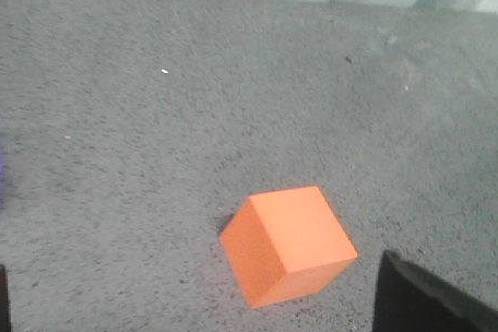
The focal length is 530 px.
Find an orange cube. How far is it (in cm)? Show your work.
Location: (287, 246)
Edges: (231, 265), (337, 221)
Size in pixels = sqrt((337 - 231)**2 + (265 - 221)**2) = 115 px
Real size ~ 8.2 cm
Depth = focal length * real size / size in pixels = 530 * 8.2 / 115 = 37.8 cm
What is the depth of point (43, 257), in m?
0.353
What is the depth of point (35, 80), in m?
0.446
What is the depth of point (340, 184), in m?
0.496
